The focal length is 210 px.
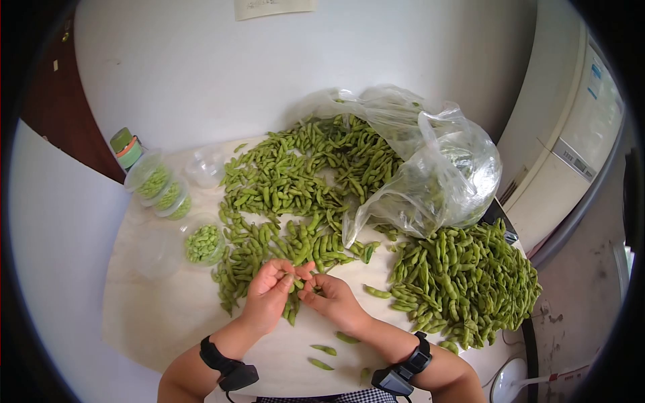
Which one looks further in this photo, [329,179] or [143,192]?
[329,179]

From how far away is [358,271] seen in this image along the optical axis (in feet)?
1.20

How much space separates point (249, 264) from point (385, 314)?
26.7 centimetres

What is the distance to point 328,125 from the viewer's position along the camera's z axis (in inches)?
22.22

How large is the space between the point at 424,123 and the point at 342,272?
1.031ft

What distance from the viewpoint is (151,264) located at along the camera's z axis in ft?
0.97

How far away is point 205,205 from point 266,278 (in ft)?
0.99

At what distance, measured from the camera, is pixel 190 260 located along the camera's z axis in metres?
0.33

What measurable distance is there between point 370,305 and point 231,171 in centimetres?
46.5

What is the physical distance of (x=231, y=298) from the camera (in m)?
0.32

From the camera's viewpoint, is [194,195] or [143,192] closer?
[143,192]

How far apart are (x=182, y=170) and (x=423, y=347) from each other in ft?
2.18

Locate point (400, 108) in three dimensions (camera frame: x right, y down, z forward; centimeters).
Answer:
(19.2, -23.1, 46.5)

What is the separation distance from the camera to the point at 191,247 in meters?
0.34

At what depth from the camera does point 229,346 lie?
21.7 cm

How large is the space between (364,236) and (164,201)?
0.44 metres

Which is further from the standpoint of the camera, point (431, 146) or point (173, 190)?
point (173, 190)

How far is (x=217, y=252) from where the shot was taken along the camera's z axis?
0.34 metres

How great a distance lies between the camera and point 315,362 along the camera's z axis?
257 mm

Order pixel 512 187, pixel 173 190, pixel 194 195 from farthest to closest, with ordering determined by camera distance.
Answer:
1. pixel 512 187
2. pixel 194 195
3. pixel 173 190

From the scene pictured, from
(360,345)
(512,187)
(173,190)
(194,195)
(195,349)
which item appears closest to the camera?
(195,349)

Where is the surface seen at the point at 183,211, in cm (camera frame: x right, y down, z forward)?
(-34.7, 2.9, 41.9)

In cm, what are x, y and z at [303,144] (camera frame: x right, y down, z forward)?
(-6.0, -15.7, 57.1)
